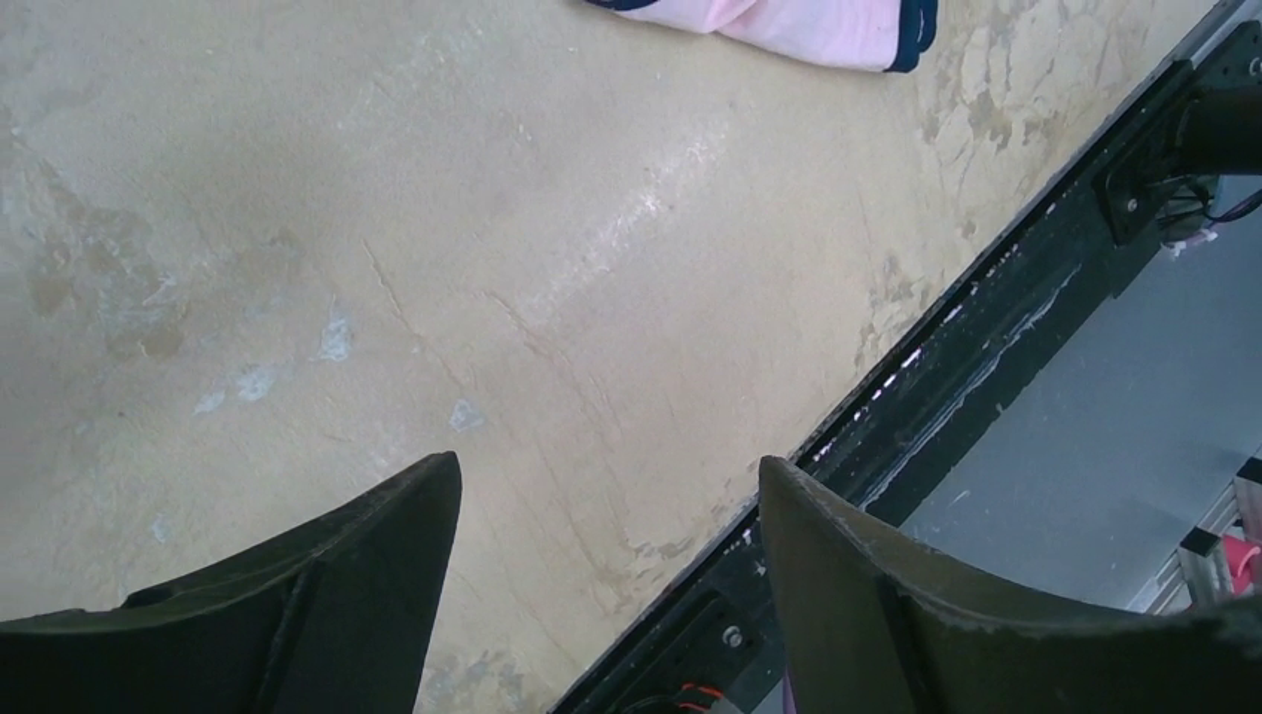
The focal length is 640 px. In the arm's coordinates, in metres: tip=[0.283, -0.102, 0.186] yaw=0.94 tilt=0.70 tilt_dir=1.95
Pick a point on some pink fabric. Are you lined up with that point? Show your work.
Pink fabric: pixel (834, 33)
Spot straight below the gripper: (467, 322)
Offset right in the image ≈ 0.188 m
Offset up in the image ≈ 0.141 m
Image right, in the arm's axes = (cos(yaw), sin(yaw)) = (cos(0.94), sin(0.94)) = (0.590, 0.808)
Image up, in the arm's axes = (-sin(yaw), cos(yaw)) = (-0.808, 0.590)
Move = offset right × image right + offset up × image up = 0.188 × (0.590, 0.808) + 0.141 × (-0.808, 0.590) = (-0.003, 0.235) m
Target = tip + move = (0.283, -0.102) + (-0.003, 0.235) = (0.280, 0.133) m
Distance to move = √((-0.003)² + 0.235²) = 0.235 m
Lined up (within 0.02 m)? 0.235 ≥ 0.02, so no
